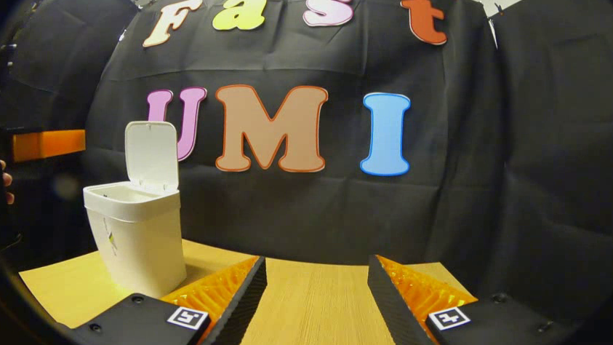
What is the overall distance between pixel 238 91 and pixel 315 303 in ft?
2.614

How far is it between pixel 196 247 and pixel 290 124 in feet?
2.043

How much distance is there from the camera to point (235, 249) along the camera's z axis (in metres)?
0.829

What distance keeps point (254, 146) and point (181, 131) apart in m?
0.301

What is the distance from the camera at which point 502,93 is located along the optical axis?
0.697 meters

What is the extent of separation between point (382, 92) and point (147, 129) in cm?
74.5

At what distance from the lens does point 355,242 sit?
0.786 metres

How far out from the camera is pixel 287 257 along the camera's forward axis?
0.813m

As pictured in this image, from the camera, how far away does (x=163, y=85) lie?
0.819 m

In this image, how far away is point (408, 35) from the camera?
0.736m

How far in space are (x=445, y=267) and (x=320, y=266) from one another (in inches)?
19.79

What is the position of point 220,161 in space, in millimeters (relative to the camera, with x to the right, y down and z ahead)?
(-301, -43, 804)

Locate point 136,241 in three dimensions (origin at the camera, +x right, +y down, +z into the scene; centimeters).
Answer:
(-34.8, 15.7, 37.5)

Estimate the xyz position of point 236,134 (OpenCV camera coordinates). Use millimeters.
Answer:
(-240, -150, 792)

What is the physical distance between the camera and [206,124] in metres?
0.799

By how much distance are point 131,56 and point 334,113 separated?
1.115m

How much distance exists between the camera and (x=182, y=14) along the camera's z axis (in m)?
0.827

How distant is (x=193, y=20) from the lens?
81.5 cm
